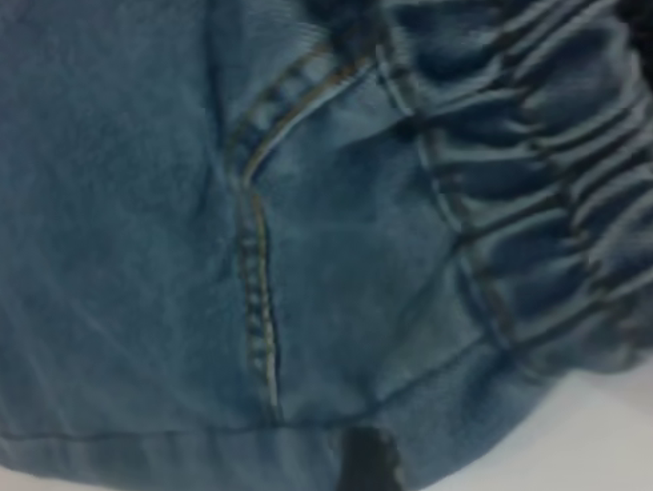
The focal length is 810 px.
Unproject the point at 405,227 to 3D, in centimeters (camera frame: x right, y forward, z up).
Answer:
(1.6, 16.6, 0.4)

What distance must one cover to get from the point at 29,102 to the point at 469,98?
0.499ft

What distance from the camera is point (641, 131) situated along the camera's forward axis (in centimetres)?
13.1

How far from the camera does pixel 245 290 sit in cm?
21.1

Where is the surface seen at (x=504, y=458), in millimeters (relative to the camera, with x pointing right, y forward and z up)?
(42, 193, -50)

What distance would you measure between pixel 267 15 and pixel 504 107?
2.01 inches

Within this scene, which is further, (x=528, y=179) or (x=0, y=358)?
(x=0, y=358)

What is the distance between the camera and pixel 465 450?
0.173 metres

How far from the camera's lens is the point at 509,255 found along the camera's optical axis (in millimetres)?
151

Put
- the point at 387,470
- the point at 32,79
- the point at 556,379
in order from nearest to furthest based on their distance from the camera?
the point at 387,470, the point at 556,379, the point at 32,79

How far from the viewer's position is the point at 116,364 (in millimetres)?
259

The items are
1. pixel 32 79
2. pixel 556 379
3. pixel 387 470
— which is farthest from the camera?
pixel 32 79

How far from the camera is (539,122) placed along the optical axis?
0.457ft

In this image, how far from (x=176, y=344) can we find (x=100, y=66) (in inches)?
3.20

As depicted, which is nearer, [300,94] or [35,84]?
[300,94]

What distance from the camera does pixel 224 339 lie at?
0.725ft

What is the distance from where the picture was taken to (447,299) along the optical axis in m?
0.164

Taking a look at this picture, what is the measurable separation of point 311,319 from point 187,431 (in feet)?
0.234

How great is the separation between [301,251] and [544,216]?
6.5 cm

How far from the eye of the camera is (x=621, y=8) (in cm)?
13.2

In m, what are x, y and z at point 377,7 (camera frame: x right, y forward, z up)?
(0.009, 0.148, 0.043)

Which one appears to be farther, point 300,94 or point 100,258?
point 100,258

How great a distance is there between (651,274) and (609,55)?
35mm
